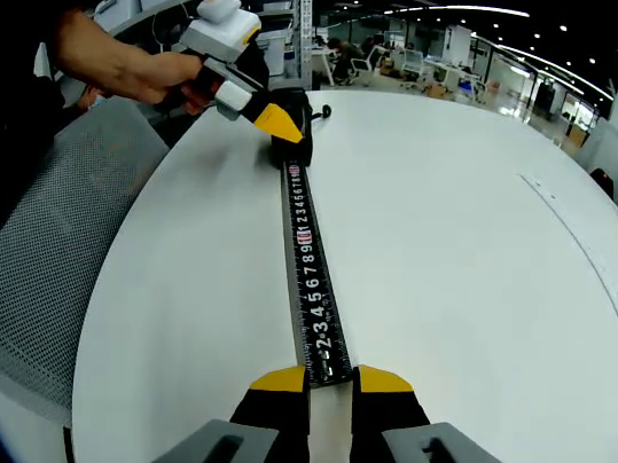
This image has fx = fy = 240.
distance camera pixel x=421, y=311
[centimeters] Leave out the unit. 14.4
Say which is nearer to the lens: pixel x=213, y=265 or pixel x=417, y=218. pixel x=213, y=265
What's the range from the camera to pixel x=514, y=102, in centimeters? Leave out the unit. 295.3
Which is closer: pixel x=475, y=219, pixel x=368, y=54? pixel x=475, y=219
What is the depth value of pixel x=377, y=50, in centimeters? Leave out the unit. 347.5
